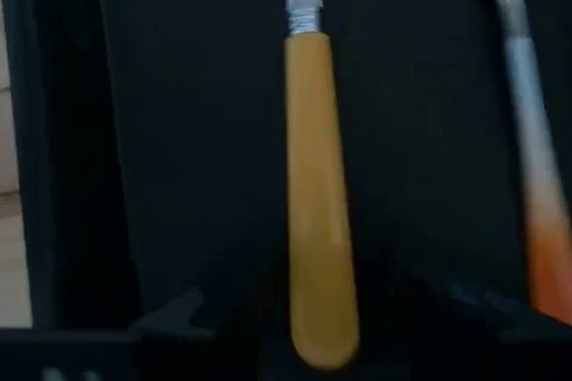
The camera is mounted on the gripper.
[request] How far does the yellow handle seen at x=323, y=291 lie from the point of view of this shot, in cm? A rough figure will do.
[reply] About 10 cm
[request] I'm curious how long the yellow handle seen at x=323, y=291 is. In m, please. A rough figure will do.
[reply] About 0.09 m
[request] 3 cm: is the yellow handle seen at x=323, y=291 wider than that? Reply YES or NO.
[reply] NO
